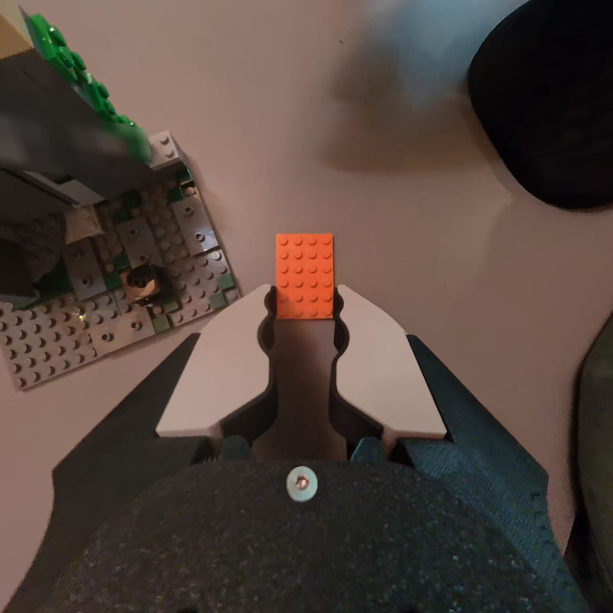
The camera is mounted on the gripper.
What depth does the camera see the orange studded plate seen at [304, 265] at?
About 145 mm.
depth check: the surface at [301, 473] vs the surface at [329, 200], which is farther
The surface at [329, 200].
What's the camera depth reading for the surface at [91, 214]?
About 142 mm.
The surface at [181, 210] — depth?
About 143 mm.
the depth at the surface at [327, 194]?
About 152 mm.
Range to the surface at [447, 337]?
About 146 mm.
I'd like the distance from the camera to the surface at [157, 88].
About 156 mm.
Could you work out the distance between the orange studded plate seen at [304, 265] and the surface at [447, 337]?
About 91 mm.
